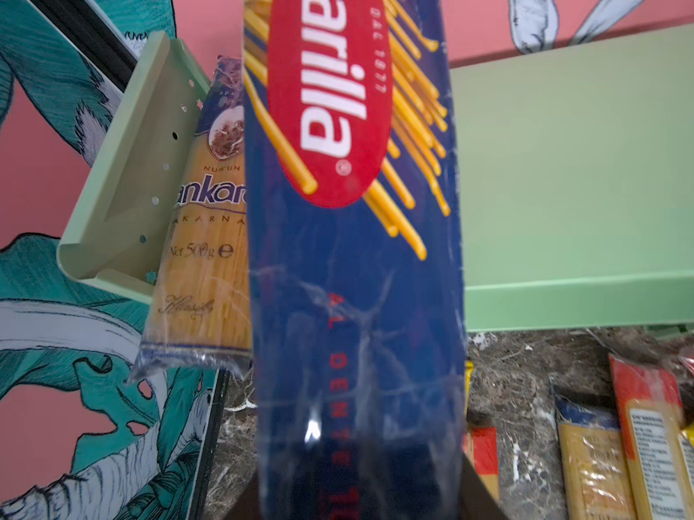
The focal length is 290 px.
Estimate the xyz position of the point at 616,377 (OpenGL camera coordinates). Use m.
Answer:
(0.323, -0.131, -0.336)

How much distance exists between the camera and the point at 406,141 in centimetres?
7.9

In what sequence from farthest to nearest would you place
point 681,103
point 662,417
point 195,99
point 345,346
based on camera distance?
point 662,417 > point 195,99 > point 681,103 > point 345,346

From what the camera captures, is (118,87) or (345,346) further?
(118,87)

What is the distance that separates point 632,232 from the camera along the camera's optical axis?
0.17 meters

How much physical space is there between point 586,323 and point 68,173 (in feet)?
1.88

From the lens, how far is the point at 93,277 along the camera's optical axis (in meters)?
0.18

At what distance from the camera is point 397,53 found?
8.4cm

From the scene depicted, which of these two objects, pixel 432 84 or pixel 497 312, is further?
pixel 497 312

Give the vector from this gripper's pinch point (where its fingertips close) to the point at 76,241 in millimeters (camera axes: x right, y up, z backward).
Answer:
(-149, 58, -70)

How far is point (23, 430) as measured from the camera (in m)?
0.29

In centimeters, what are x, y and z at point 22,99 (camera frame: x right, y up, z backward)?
(-31.7, 14.8, -30.1)

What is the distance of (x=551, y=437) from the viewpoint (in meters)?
0.36

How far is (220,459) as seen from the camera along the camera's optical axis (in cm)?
45.2

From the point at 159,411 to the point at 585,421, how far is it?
55.8cm

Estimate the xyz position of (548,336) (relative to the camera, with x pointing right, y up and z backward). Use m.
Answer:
(0.288, -0.101, -0.404)

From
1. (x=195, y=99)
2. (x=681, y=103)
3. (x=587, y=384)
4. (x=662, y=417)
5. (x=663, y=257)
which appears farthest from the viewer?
(x=587, y=384)

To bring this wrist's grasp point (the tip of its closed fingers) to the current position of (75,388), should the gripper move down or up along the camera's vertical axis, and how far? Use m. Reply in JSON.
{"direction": "down", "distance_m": 0.081}

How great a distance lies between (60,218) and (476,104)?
429 mm

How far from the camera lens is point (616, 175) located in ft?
0.61

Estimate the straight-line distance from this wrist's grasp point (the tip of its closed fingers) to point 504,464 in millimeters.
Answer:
385

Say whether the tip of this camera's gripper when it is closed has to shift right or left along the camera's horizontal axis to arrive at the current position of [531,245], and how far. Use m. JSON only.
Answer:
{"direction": "right", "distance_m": 0.116}

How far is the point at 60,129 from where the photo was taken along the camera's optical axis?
1.087 ft

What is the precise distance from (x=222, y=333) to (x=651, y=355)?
51.8cm

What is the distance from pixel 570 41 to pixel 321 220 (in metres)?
0.44

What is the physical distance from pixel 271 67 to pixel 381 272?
2.33 inches
